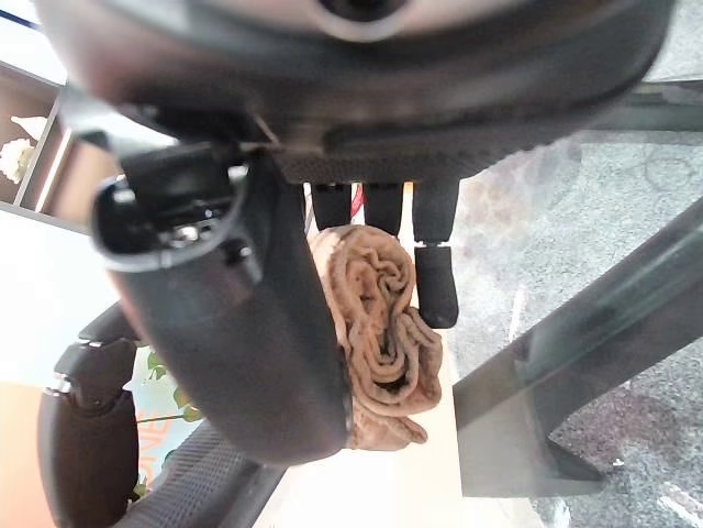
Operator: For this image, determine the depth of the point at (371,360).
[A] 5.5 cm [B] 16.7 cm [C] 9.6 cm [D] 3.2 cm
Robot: C
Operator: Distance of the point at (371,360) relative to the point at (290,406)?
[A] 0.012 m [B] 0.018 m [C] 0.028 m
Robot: C
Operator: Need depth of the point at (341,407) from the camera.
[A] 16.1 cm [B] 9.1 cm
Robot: B
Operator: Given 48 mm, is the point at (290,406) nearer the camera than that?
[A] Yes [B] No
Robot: B
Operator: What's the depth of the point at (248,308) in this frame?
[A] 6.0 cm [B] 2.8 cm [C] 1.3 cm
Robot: A
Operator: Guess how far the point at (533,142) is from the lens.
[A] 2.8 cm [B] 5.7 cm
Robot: B
